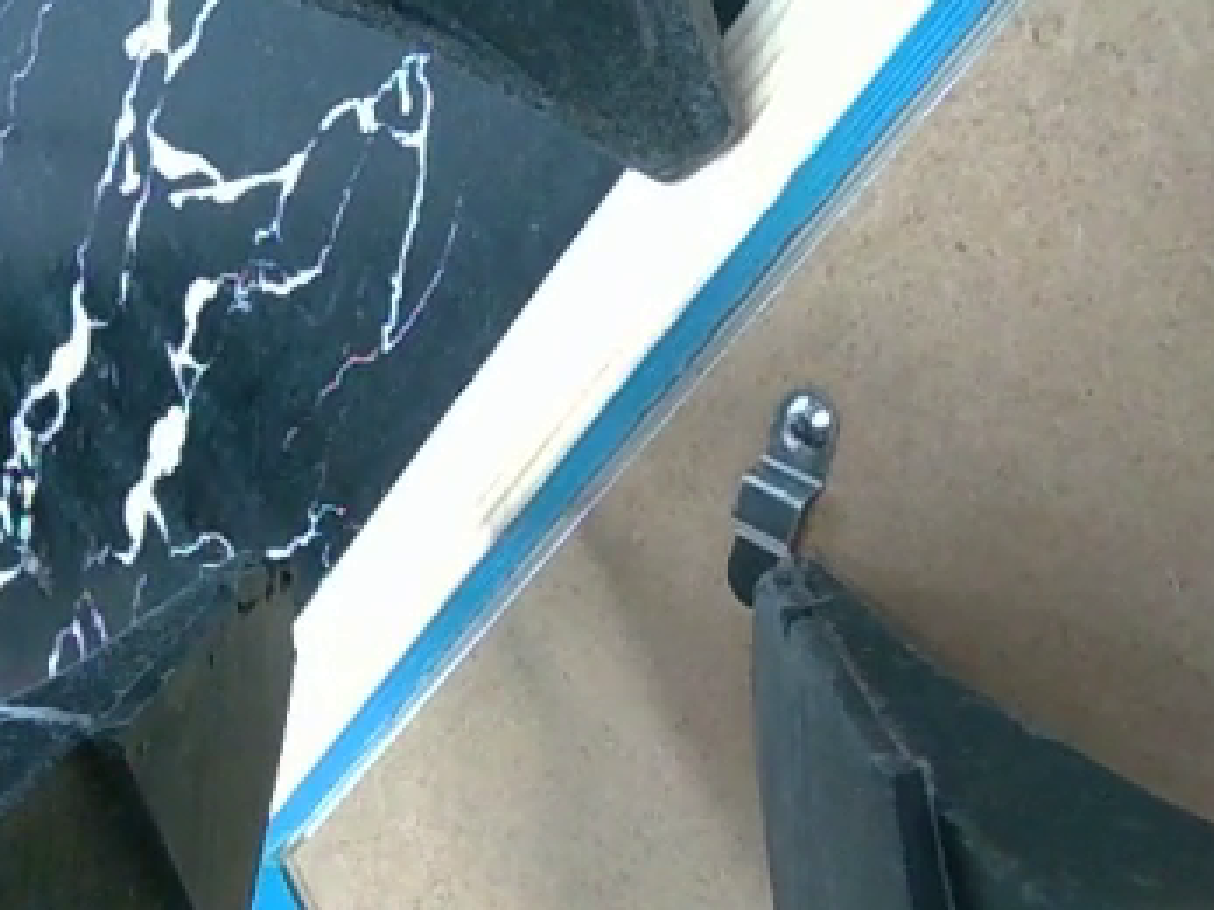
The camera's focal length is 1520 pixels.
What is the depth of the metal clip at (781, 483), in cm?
16.4
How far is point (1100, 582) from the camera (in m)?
0.130
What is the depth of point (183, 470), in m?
0.251
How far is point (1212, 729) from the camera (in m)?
0.125
